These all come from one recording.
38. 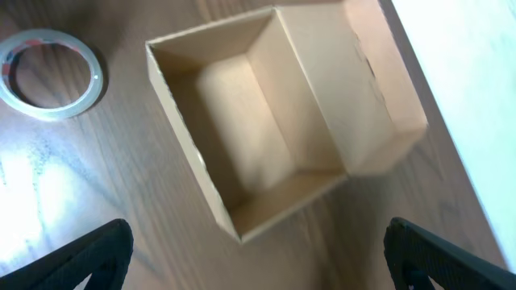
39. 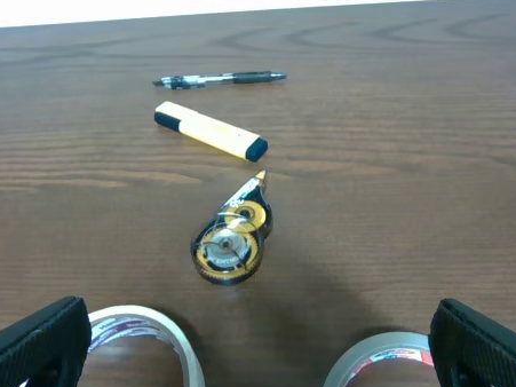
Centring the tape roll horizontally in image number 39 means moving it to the left.
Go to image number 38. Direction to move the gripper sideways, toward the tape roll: left.
